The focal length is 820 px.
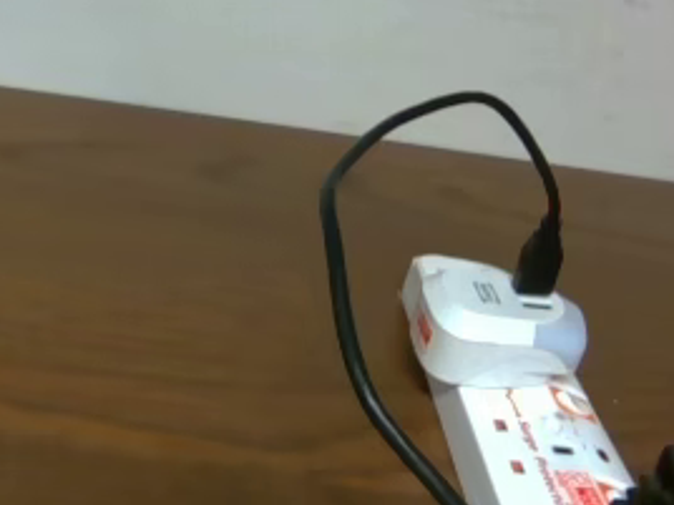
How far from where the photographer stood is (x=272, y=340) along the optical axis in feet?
1.29

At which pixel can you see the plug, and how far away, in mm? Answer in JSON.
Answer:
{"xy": [541, 257], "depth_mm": 360}

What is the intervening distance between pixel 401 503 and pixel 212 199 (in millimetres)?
238

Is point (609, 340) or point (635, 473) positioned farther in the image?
point (609, 340)

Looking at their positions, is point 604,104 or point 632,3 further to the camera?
point 604,104

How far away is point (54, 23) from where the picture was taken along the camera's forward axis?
1.819 ft

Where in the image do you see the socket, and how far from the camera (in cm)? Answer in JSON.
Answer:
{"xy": [541, 471], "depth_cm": 32.6}

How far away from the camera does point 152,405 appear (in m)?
0.34

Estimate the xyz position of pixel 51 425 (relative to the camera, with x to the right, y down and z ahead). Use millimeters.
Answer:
(-114, 69, 314)

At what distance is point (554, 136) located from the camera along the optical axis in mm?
651

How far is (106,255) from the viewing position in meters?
0.42

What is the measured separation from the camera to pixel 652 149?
26.22 inches

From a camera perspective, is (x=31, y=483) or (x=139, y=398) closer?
(x=31, y=483)

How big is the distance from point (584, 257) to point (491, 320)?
219 mm

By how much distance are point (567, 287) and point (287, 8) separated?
264 mm

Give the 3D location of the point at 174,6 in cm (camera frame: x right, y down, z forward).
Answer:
(-11.5, -17.3, 56.0)

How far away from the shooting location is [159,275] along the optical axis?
418mm

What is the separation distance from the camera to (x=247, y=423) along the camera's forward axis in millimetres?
342

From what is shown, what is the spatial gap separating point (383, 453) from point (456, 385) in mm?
43
